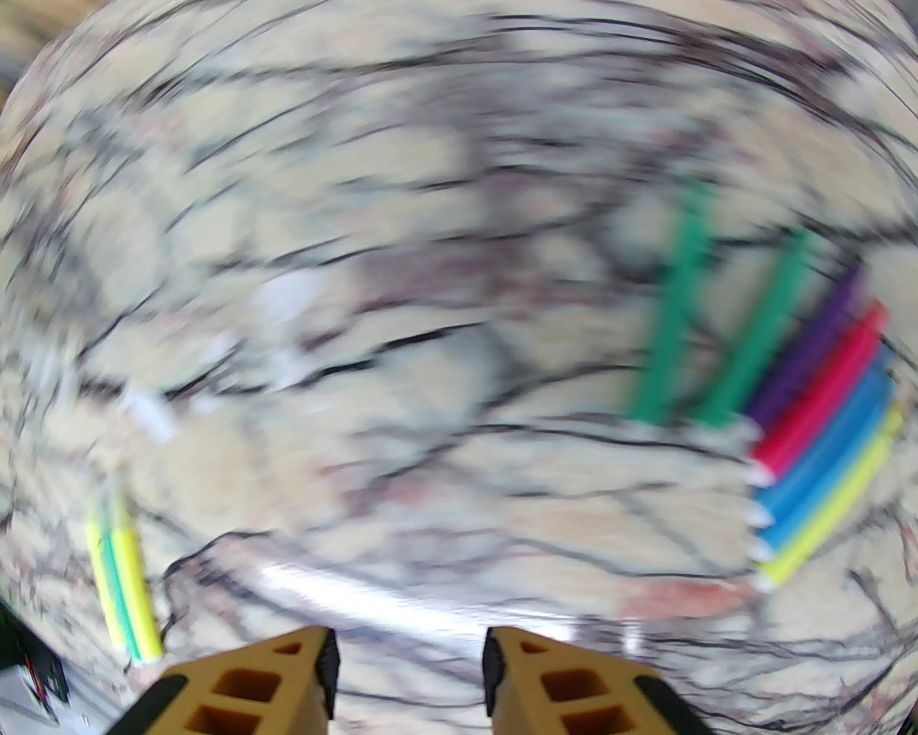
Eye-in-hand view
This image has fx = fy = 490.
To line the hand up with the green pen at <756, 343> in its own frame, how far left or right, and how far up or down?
The in-plane displacement from the gripper axis to the green pen at <756, 343> amounts to 142 mm right and 21 mm up.

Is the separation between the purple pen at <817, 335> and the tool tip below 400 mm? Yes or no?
yes

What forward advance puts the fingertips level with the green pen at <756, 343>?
Approx. 92 mm.

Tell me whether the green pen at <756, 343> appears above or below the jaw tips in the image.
In the image, the green pen at <756, 343> is above the jaw tips.

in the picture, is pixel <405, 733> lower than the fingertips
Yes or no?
Yes.

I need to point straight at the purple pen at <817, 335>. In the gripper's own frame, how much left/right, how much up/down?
It's 180 mm right and 28 mm up in the gripper's frame.

